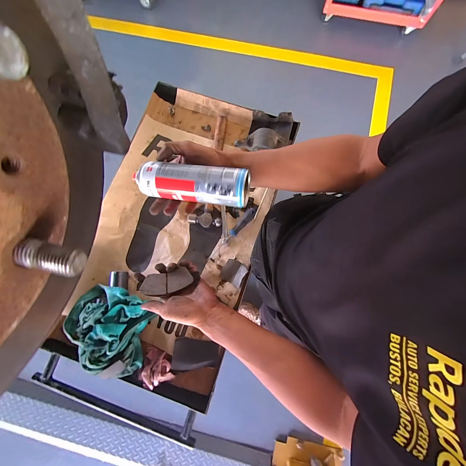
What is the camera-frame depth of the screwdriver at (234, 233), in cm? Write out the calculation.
Edge pixels: (257, 206), (211, 258)
Real size across the line of sight ≈ 19.6 cm
Apparent size = √((257 - 211)² + (258 - 206)²) = 69 px
Focal length ≈ 230 px
Depth = focal length × real size / apparent size = 230 × 19.6 / 69 = 65.3 cm
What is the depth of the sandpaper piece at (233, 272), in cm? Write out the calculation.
Edge pixels: (238, 260), (226, 281)
Real size across the line of sight ≈ 6.7 cm
Apparent size = √((238 - 226)² + (281 - 260)²) = 24 px
Depth = focal length × real size / apparent size = 230 × 6.7 / 24 = 64.2 cm
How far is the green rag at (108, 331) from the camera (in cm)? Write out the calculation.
Edge pixels: (108, 286), (108, 378)
Real size across the line of sight ≈ 22.3 cm
Apparent size = 378 - 286 = 92 px
Depth = focal length × real size / apparent size = 230 × 22.3 / 92 = 55.8 cm
